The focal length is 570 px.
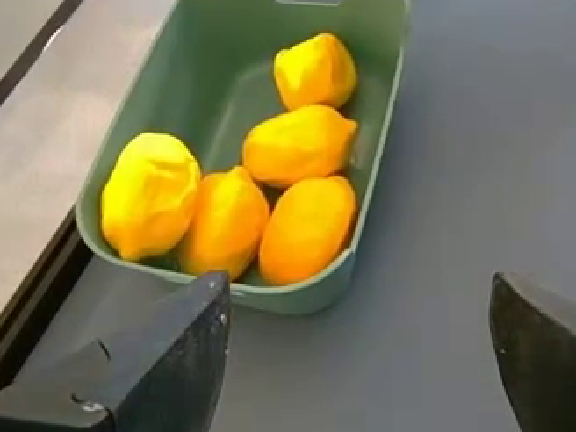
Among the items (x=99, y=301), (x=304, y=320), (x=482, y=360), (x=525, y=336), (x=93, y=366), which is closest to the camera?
(x=93, y=366)

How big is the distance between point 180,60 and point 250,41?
0.177 feet

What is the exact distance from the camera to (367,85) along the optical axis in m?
0.37

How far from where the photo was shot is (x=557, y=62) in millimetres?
362

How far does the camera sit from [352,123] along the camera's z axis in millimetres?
332

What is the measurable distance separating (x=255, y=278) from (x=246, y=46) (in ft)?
0.55

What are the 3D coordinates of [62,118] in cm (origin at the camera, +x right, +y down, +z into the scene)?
(-63.4, -27.6, 162.0)

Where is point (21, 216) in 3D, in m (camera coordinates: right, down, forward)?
(-0.684, 0.001, 1.495)

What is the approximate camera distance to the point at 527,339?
89 mm

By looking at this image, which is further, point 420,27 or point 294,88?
point 420,27

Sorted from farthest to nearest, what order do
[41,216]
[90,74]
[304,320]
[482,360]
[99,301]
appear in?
[90,74], [41,216], [99,301], [304,320], [482,360]

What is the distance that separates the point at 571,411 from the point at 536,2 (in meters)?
0.38

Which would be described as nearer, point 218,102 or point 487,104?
point 487,104

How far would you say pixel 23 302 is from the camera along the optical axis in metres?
0.36

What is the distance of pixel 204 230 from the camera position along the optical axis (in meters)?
0.31

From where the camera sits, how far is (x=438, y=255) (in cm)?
32.2

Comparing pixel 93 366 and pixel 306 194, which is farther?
pixel 306 194

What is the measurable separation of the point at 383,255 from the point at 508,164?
0.10 metres

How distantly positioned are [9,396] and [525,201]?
1.028 feet

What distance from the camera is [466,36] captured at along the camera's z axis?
0.39m

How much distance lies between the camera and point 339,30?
362mm

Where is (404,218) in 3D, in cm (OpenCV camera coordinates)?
(7.0, 0.1, 33.7)

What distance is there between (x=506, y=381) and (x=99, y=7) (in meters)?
1.95
